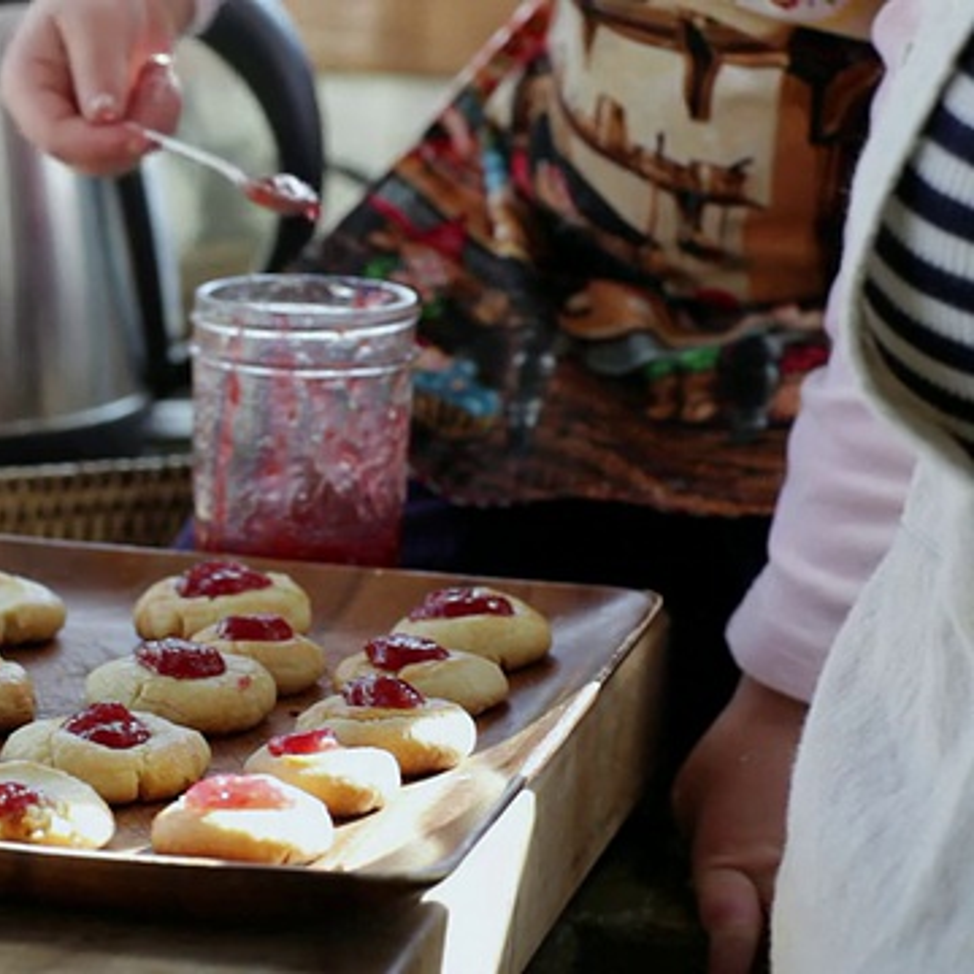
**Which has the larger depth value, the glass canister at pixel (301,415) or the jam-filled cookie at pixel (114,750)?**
The glass canister.

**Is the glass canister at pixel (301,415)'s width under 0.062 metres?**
No.

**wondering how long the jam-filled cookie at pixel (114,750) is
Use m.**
Approximately 0.06 metres.

